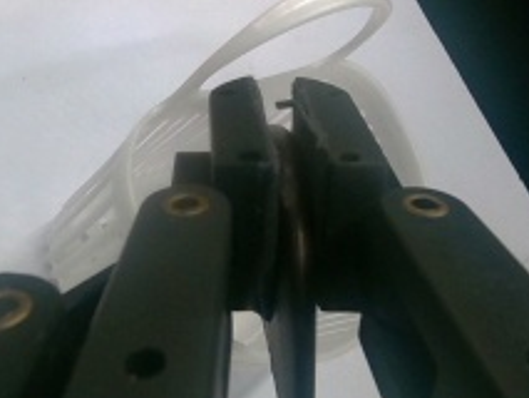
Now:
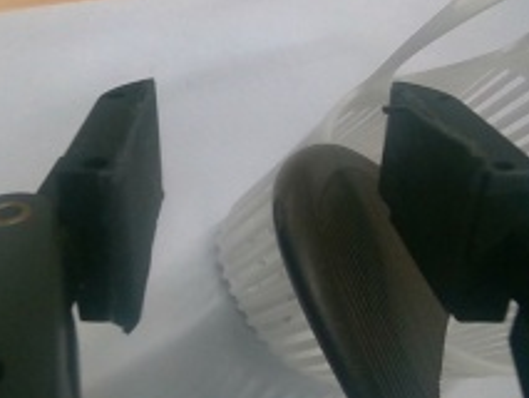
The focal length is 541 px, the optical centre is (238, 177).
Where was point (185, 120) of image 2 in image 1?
[18, 115]
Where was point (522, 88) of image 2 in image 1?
hidden
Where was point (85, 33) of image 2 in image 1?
out of view
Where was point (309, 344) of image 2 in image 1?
hidden
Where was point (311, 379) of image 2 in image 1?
hidden
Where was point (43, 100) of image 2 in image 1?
out of view
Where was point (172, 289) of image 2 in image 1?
out of view
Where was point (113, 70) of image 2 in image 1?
out of view
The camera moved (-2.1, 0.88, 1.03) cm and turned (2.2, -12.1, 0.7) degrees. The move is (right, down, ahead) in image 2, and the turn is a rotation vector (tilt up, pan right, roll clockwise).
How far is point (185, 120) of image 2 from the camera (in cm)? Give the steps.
In image 1: (18, 115)
Lens distortion: small
With the camera's turn undone = (18, 115) rotated by (-2.2, 12.1, -0.7) degrees = (142, 141)
Disparity in x = 142 - 185 = -43 px
Pixels from centre = 142 - 238 = -96 px
Depth = (focal length * move right - pixels from centre * move ahead) / disparity = (541 * (-2.1) - (-96) * 1.03) / (-43) = (-1136.1 - (-98.88)) / (-43) = -1037.22 / (-43) = 24.1 cm
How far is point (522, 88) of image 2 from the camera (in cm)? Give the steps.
In image 1: hidden, so can't triangulate
Depth ≈ 21.4 cm
